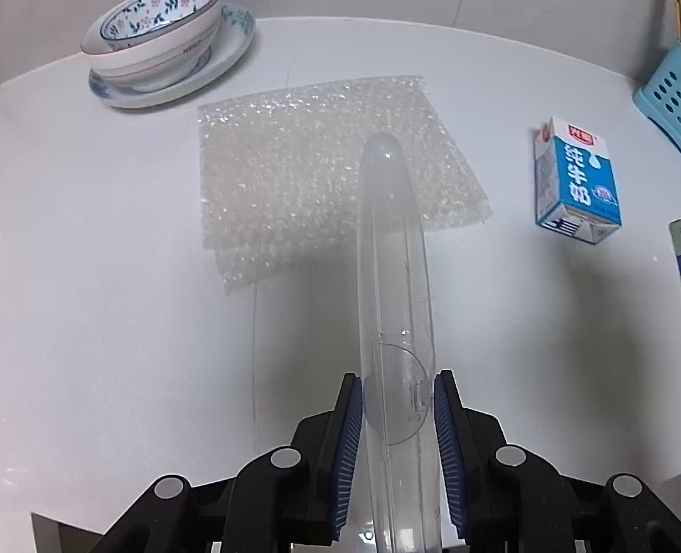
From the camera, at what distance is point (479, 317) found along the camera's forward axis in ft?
0.855

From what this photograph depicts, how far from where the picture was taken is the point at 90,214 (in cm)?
28.8

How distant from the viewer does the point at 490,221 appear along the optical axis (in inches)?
11.58

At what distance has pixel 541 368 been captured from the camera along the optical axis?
24.6 cm

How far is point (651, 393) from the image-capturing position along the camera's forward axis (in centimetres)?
23.6

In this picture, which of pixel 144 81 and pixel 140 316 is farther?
pixel 144 81

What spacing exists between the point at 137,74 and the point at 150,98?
2.9 centimetres

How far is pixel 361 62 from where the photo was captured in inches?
14.69

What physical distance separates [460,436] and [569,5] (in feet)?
1.782

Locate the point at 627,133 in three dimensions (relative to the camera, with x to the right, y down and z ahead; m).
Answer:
(0.353, -0.191, 0.365)

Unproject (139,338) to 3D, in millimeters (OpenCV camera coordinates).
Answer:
(-146, 42, 248)

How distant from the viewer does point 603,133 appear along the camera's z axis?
1.175 feet

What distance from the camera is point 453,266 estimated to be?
27.7cm

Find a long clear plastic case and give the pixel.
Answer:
[396,335]

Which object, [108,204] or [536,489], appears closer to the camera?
[536,489]

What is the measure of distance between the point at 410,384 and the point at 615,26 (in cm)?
56.7

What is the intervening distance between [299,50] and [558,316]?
1.238 feet

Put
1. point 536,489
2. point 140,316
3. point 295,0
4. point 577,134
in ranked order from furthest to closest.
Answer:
point 295,0 → point 577,134 → point 140,316 → point 536,489
